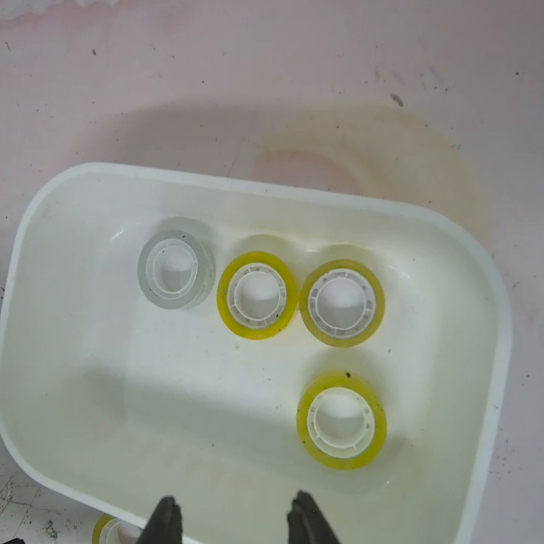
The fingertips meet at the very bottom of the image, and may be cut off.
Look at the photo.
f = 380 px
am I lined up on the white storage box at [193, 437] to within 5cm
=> nope
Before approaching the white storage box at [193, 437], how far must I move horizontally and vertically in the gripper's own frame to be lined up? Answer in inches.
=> In the end effector's frame, pointing the fingers straight at the white storage box at [193, 437] calls for a shift of 1.0in left and 4.0in down.
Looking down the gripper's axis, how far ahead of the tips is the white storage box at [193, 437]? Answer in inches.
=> Along where the gripper points, the separation between its tips and the white storage box at [193, 437] is 5.0in.
